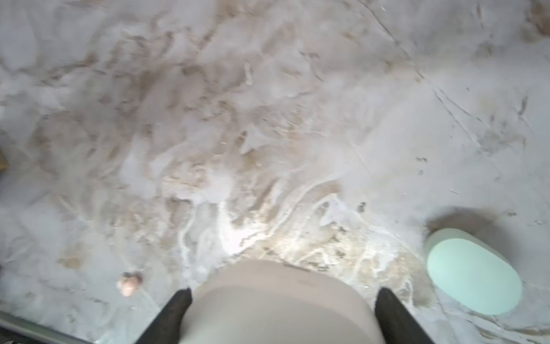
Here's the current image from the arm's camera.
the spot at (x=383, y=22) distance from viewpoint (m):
0.203
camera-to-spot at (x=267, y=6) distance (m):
0.230
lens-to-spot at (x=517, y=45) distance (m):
0.178
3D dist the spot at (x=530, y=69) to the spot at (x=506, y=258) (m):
0.126
